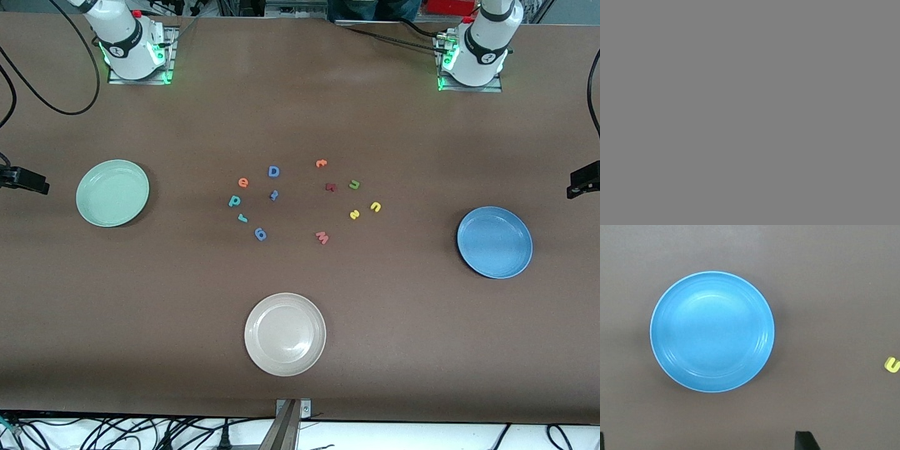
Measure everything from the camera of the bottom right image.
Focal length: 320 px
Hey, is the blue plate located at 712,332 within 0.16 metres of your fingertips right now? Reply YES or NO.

NO

